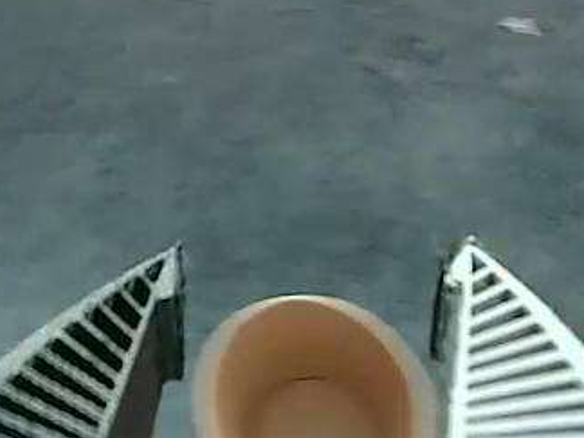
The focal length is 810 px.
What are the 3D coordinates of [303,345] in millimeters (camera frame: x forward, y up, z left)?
(327, -49, -4)

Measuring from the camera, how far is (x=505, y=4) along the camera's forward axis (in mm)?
438

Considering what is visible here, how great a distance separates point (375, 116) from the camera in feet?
1.354

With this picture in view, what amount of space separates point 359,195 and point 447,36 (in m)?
0.104

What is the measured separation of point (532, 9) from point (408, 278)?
16.6 centimetres

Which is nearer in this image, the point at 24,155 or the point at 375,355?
the point at 375,355

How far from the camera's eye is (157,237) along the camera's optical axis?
389mm

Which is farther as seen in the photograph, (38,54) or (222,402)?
(38,54)

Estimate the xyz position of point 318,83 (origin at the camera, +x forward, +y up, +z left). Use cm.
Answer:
(42.1, 7.0, -1.4)

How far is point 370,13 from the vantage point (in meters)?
0.438

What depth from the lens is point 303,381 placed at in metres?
0.359

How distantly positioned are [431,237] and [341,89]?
3.56 inches

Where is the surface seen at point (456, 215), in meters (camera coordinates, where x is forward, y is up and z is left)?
(0.391, 0.002, -0.077)

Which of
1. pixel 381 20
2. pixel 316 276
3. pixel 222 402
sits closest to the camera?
pixel 222 402

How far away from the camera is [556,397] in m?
0.098

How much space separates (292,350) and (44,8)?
249 mm

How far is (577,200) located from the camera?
1.290ft

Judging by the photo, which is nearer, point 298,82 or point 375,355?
point 375,355

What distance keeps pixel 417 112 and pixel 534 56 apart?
0.069 meters

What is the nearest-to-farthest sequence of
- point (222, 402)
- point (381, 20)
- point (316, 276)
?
point (222, 402)
point (316, 276)
point (381, 20)

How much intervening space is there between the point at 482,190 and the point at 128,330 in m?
0.305

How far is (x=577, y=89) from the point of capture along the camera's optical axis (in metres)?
0.417

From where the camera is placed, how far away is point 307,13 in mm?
439
